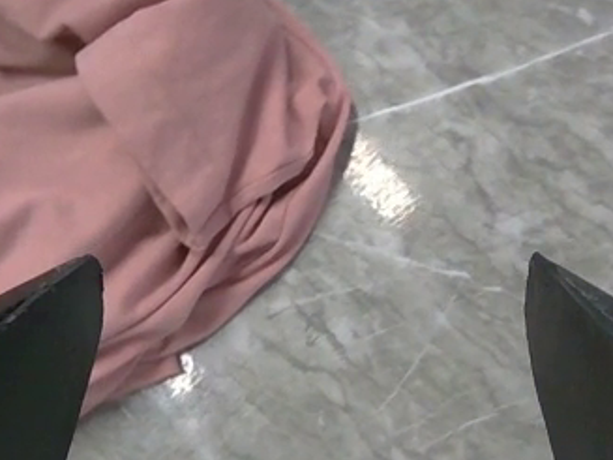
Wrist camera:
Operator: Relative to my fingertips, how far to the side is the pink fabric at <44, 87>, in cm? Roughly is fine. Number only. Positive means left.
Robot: 11
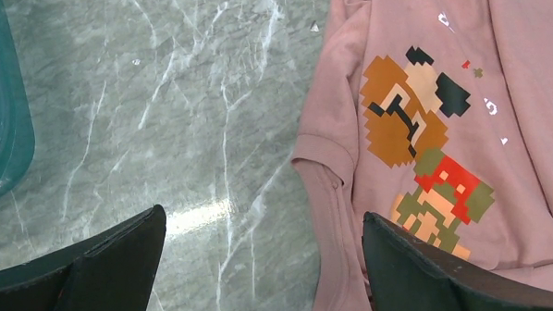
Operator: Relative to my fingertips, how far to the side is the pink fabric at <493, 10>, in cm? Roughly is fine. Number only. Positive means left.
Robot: -23
